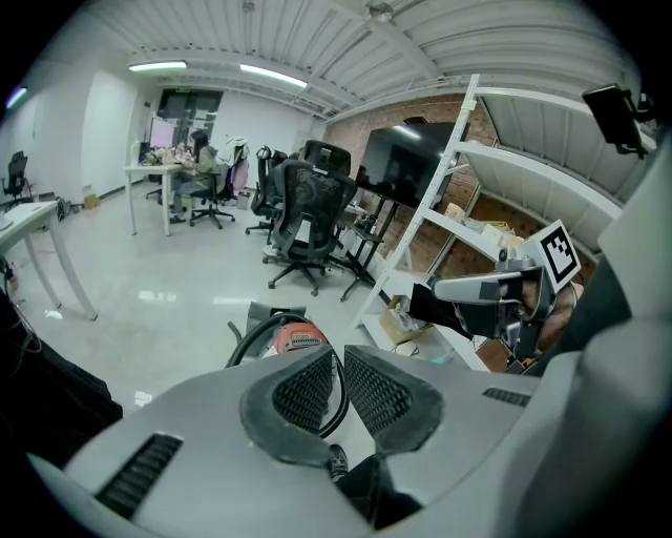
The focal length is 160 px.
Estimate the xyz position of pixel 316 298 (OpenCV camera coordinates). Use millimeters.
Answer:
(-190, 288, 1441)

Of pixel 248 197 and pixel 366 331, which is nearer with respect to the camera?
pixel 366 331

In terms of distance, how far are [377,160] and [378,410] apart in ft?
6.126

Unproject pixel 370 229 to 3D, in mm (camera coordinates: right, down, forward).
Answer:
(323, -376, 1520)

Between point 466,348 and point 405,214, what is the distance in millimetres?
1461

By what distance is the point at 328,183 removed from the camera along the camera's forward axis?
3.198 feet

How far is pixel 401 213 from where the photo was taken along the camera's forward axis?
171.1 cm

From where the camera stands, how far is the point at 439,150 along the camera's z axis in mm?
867

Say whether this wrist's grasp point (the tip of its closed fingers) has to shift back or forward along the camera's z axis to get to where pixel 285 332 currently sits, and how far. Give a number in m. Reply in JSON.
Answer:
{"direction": "forward", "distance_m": 0.456}

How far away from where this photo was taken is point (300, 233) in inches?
45.53

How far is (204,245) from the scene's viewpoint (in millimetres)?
1444

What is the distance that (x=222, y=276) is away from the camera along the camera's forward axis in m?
1.212

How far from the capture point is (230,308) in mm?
1007

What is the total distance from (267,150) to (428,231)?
199.9 centimetres

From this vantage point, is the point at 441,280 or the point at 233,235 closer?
the point at 441,280

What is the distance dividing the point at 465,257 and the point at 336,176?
1.205 meters

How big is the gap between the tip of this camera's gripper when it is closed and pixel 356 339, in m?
1.217

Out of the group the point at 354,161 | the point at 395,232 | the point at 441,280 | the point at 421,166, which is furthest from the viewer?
the point at 354,161

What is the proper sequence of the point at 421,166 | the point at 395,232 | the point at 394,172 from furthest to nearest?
the point at 395,232 → the point at 394,172 → the point at 421,166

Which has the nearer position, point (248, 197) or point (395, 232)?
point (395, 232)

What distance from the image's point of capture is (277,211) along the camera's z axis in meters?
1.293

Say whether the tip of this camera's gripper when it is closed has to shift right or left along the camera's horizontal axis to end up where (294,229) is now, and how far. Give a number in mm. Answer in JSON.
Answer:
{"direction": "left", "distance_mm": 332}

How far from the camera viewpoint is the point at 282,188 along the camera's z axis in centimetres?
101.8

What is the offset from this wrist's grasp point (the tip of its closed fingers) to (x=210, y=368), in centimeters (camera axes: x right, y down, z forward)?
(-69.1, 49.0, 52.7)

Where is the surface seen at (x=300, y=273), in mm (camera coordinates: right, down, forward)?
(-392, 64, 1684)

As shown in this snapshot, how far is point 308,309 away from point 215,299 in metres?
0.729

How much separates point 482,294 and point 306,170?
1.083 m
